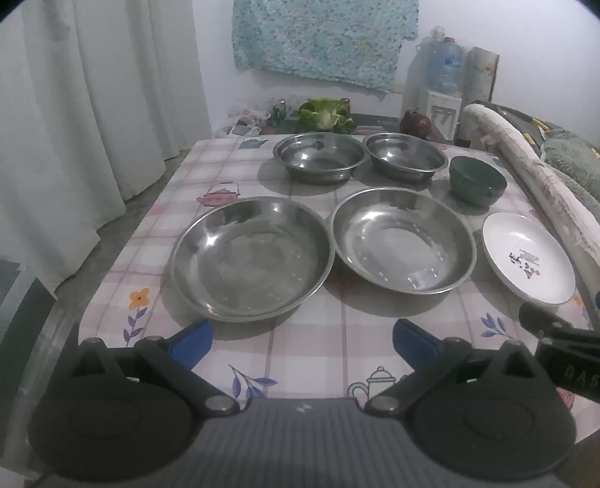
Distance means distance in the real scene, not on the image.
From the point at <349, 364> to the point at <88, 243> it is 128.4 cm.
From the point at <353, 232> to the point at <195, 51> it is 162.3 cm.
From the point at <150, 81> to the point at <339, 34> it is 132.2 cm.
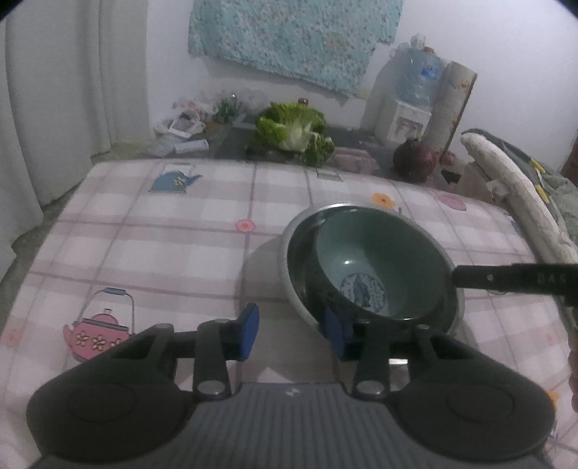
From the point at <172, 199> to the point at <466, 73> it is 199.8 cm.
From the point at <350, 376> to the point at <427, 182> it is 50.8 cm.
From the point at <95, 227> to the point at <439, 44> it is 207.0 cm.
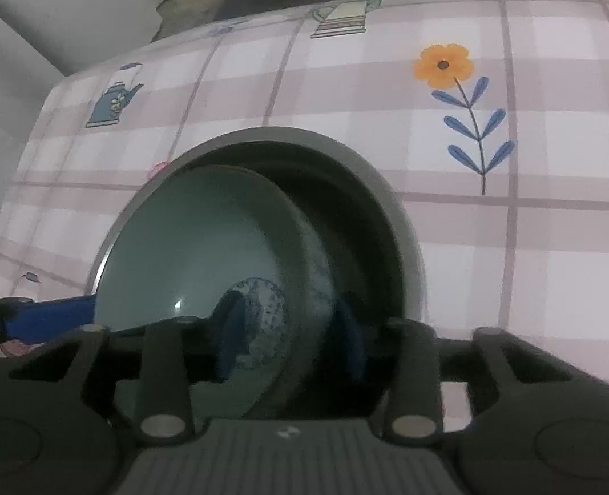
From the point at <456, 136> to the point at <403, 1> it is 12.7 cm.
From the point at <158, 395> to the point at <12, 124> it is 131.1 cm.
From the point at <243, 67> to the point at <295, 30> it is 4.7 cm.
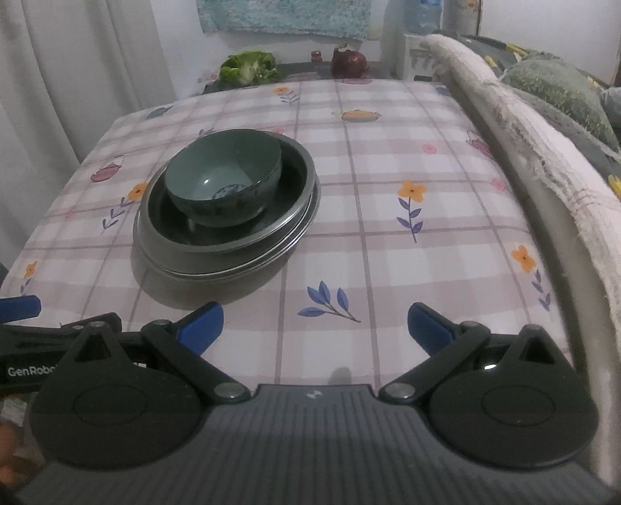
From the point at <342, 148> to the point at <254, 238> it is 21.9 cm.
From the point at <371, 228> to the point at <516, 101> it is 37.6 cm.
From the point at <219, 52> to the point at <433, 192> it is 217.6 cm.
